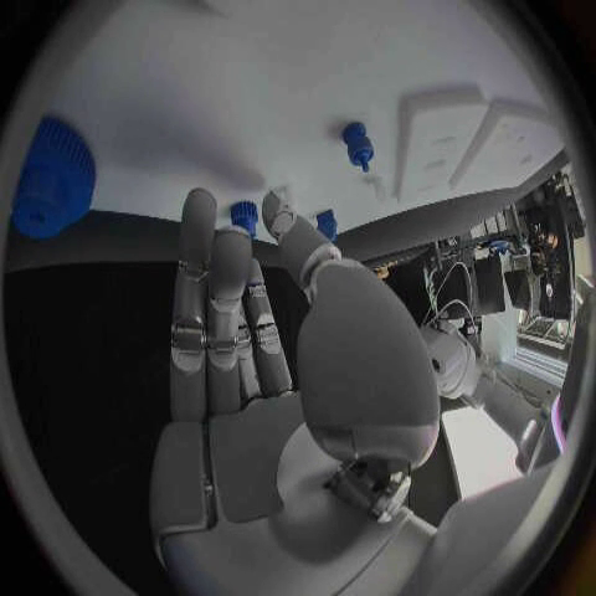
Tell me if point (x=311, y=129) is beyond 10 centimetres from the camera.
no
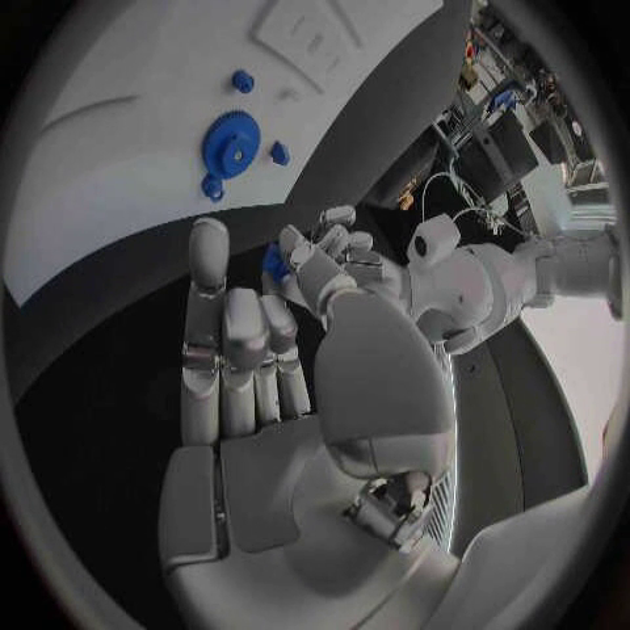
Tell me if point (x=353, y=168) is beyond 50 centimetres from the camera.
no
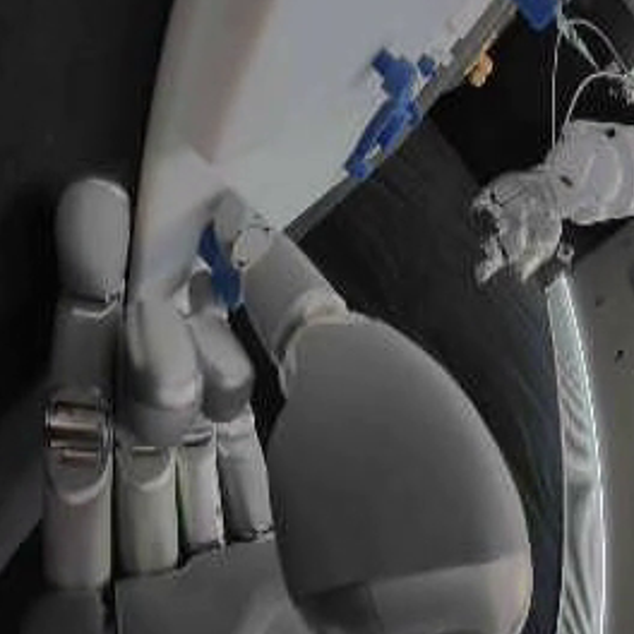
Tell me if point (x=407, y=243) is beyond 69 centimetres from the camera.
yes
